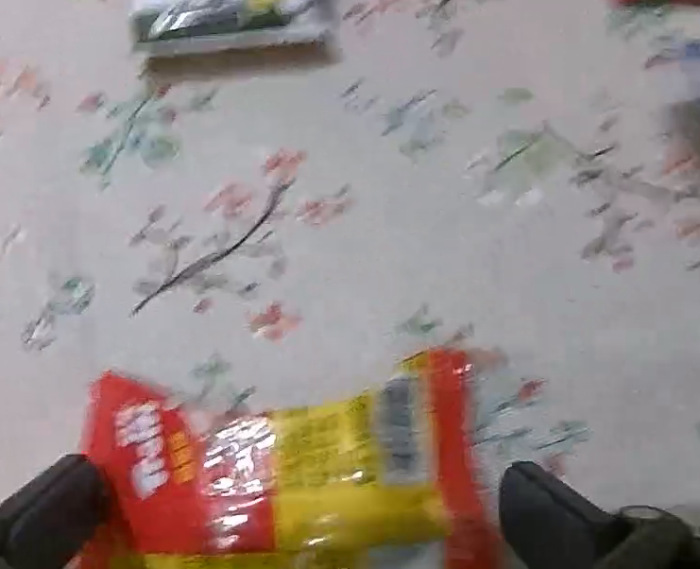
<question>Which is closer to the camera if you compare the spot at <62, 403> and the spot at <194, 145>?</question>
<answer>spot at <62, 403></answer>
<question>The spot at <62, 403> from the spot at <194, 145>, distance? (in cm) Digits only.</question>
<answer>7.9</answer>
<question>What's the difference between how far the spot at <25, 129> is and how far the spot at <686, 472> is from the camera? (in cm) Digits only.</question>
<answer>3.9</answer>
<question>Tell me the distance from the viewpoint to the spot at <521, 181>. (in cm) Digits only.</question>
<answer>18.5</answer>
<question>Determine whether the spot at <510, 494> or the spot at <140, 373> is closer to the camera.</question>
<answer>spot at <510, 494></answer>
